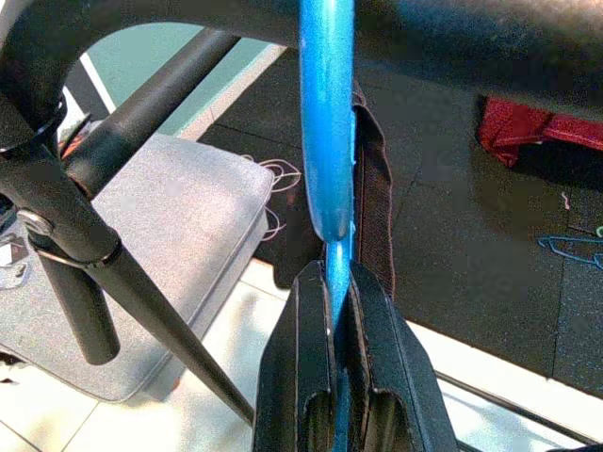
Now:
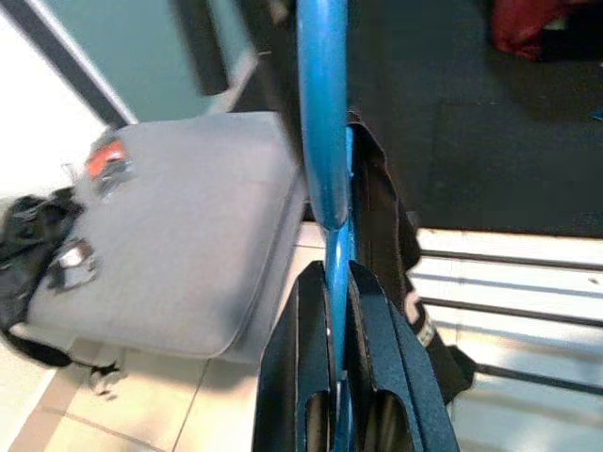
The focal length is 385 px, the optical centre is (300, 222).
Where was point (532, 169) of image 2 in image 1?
[472, 275]
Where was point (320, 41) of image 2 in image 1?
moved
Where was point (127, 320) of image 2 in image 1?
[38, 343]
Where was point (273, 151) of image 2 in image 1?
[233, 206]
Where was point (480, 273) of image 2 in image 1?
hidden
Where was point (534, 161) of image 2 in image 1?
[477, 267]
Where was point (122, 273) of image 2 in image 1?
[48, 290]
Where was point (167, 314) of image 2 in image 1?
[78, 350]
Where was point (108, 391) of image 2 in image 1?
[11, 380]
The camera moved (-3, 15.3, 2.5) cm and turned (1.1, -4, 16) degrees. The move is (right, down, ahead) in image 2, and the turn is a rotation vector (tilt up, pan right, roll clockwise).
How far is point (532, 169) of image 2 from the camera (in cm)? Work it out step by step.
In image 1: (472, 275)
Lens distortion: small
Without the rotation = (472, 275) rotated by (-1.1, 4, -16) degrees = (515, 229)
Disparity in y = 229 - 169 = 60 px
Pixels from centre = 229 - 222 = 7 px
Depth = (focal length * move down - pixels from centre * move ahead) / disparity = (385 * 15.3 - 7 * 2.5) / 60 = (5890.5 - 17.5) / 60 = 5873 / 60 = 97.9 cm
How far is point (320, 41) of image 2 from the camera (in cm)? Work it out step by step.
In image 1: it moved, so can't triangulate
Depth: about 6.5 cm
